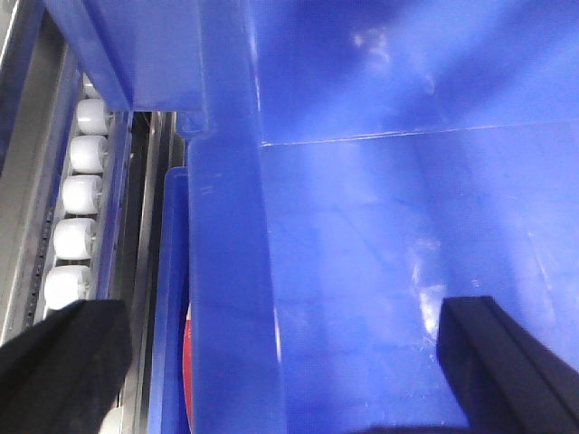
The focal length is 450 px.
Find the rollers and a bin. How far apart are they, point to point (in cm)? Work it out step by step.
Rollers: at (77, 208), depth ≈ 36.9 cm
Bin: at (362, 227), depth ≈ 30.1 cm
Offset across the image ≈ 22.2 cm
Depth offset = 36.9 - 30.1 = 6.8 cm
Total distance = √(offset across the image² + depth offset²) = √(22.2² + 6.8²) = 23.2 cm
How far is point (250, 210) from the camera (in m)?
0.15
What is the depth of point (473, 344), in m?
0.09
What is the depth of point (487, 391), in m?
0.09
